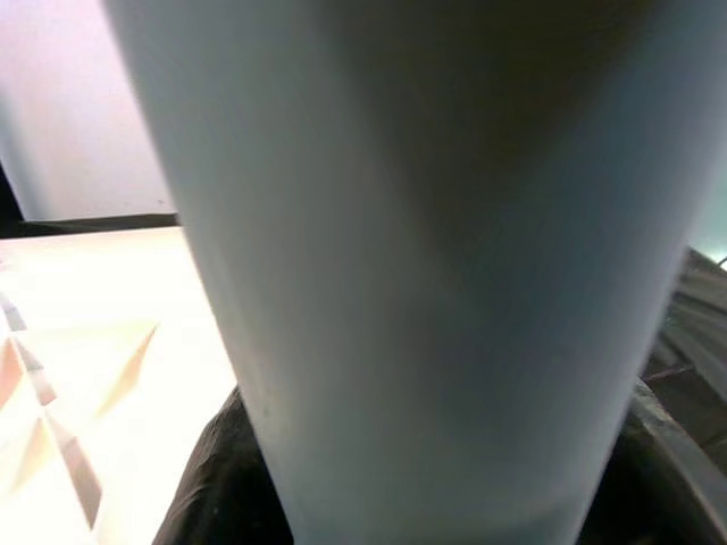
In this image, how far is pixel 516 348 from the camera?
2.06 inches

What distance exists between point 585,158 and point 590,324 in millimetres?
20

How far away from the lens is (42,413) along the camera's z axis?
0.287 metres

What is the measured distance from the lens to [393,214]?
0.147ft

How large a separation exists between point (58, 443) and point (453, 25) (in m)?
0.323

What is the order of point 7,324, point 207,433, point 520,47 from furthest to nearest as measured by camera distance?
point 7,324, point 207,433, point 520,47

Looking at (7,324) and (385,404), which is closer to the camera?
(385,404)

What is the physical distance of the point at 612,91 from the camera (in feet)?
0.135

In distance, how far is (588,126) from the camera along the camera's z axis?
4.2cm

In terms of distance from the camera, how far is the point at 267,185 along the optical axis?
4.6 cm

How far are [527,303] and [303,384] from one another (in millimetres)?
28

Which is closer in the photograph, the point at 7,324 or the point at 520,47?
the point at 520,47

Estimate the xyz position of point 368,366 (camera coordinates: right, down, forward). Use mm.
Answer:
(1, 11, 53)

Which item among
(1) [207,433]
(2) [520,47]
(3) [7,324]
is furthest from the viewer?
(3) [7,324]

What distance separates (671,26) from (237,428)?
0.067 m

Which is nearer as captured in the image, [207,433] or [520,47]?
[520,47]

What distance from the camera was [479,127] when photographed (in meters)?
0.041

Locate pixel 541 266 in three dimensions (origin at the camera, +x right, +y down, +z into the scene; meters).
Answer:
(0.019, 0.000, 0.048)

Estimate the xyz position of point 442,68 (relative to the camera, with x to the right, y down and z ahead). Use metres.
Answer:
(0.007, -0.017, 0.039)

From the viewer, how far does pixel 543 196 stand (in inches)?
1.75

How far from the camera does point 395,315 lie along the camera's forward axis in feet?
0.163
